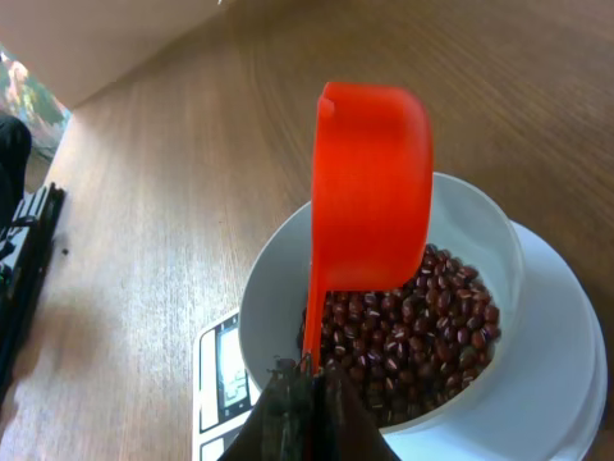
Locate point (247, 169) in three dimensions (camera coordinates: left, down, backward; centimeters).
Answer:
(6.0, -6.2, -42.5)

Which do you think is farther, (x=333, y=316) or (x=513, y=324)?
(x=333, y=316)

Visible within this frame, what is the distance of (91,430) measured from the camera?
30.5 centimetres

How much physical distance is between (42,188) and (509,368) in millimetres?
642

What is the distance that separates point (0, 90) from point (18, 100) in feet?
0.303

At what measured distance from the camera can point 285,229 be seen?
0.210 metres

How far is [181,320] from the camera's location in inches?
13.11

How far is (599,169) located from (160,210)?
0.395 metres

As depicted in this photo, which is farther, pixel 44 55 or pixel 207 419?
pixel 44 55

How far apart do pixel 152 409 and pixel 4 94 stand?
2659 millimetres

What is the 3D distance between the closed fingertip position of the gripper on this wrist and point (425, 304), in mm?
111

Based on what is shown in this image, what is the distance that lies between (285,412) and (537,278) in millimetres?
155

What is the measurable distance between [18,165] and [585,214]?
6.480 feet

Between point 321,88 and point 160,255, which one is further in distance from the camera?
point 321,88

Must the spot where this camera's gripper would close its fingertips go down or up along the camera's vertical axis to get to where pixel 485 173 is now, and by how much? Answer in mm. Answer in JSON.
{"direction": "up", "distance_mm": 74}

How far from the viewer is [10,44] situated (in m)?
0.800

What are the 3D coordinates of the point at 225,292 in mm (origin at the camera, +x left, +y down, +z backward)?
(64, 49, -329)

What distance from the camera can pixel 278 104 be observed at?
48.1 centimetres

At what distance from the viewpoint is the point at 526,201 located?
0.256 meters

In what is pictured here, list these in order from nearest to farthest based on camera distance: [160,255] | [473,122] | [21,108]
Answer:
1. [473,122]
2. [160,255]
3. [21,108]

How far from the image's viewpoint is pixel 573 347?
16.0 cm

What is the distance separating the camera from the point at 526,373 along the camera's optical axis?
6.35 inches

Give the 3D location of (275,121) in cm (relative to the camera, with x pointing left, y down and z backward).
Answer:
(3.4, -12.1, -46.1)

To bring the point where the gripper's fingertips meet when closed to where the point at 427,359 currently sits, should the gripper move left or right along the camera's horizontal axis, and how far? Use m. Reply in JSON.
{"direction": "right", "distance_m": 0.050}

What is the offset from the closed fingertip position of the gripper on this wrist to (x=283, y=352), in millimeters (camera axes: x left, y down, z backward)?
(13, 22, -97)

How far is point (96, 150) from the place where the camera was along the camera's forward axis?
661 millimetres

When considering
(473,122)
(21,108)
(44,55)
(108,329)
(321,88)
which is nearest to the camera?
(473,122)
